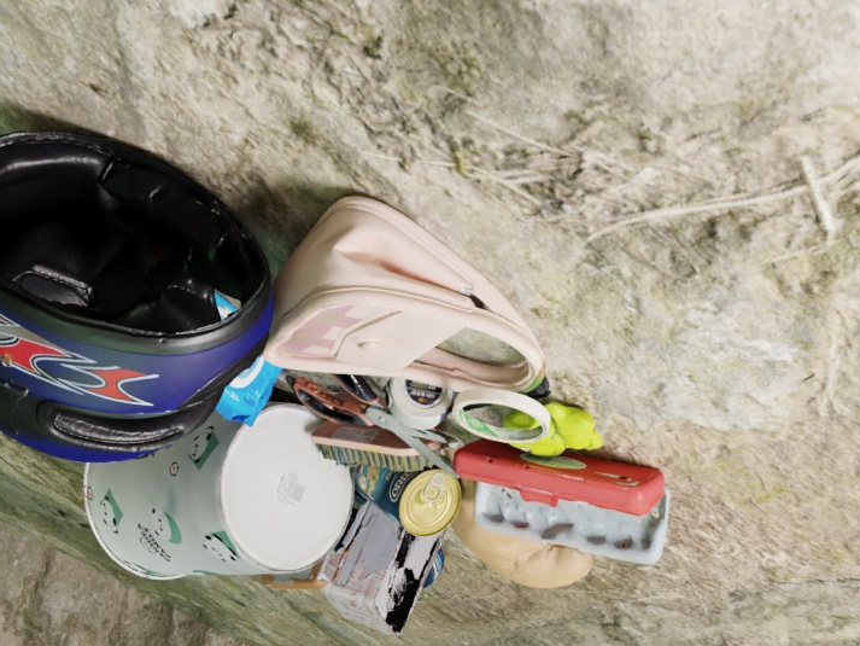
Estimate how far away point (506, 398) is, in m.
1.005
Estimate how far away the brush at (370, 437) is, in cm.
116.1
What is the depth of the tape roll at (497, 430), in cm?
97.3
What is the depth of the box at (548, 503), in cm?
107.3
